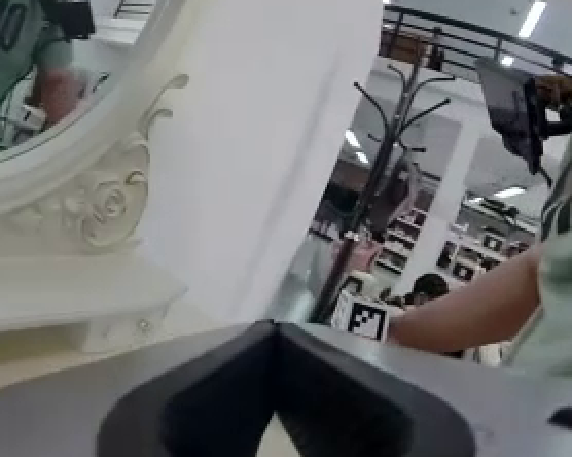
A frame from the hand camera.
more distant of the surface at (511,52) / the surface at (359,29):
the surface at (511,52)
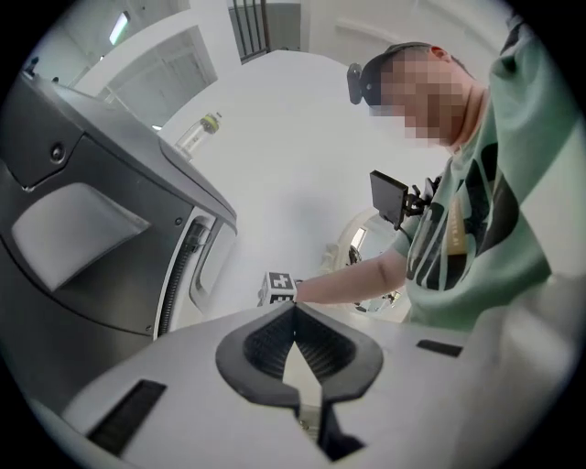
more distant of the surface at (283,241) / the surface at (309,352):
the surface at (283,241)
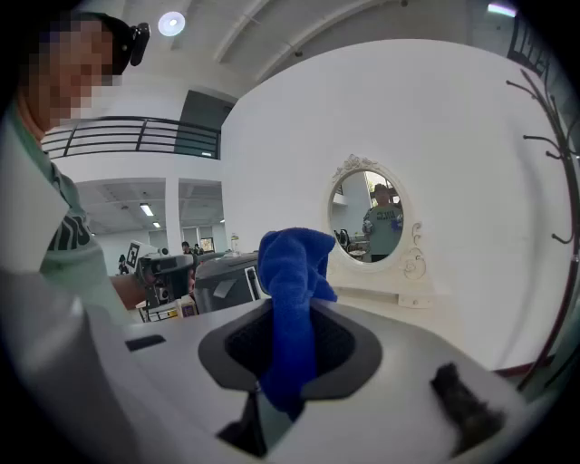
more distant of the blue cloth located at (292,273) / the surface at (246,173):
the surface at (246,173)
